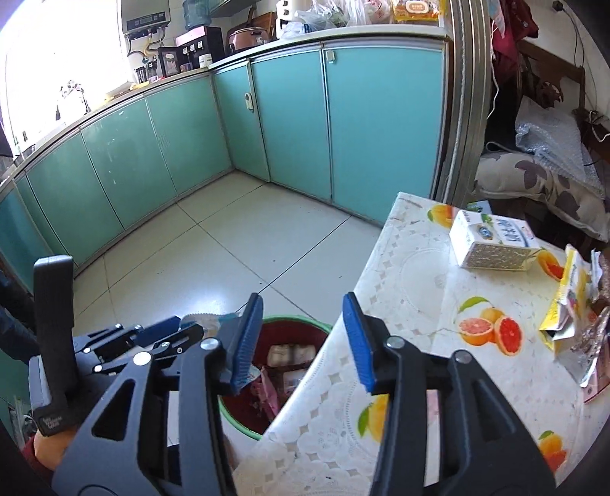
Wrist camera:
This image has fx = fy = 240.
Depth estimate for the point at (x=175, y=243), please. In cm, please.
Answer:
102.0 centimeters
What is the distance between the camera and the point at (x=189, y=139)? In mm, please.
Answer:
1203 millimeters
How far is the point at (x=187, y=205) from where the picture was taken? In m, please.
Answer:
1.272 meters
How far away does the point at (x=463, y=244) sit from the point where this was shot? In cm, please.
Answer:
20.1 centimeters
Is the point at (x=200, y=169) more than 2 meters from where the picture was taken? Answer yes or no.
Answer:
no
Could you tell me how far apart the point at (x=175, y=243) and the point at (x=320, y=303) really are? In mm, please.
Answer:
761 millimeters
